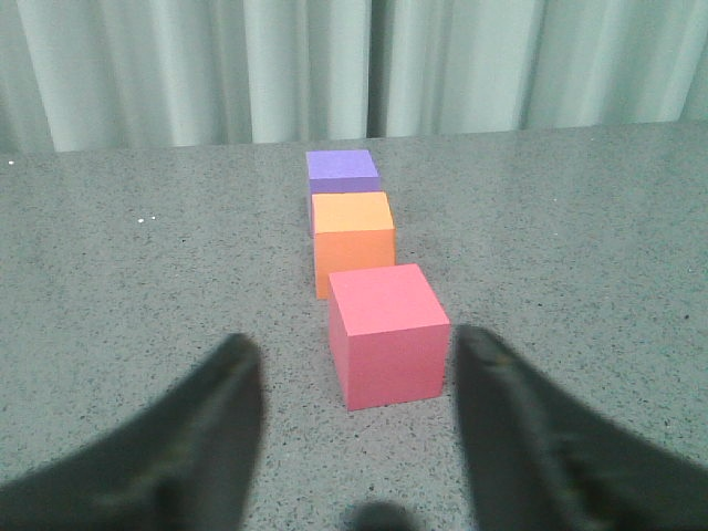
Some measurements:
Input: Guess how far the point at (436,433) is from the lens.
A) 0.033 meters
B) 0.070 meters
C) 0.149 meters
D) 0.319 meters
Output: D) 0.319 meters
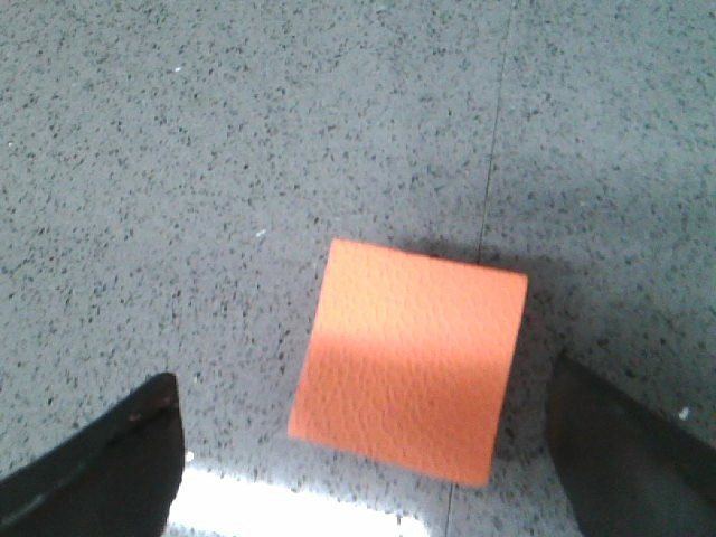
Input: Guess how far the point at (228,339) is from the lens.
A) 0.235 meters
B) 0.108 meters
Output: A) 0.235 meters
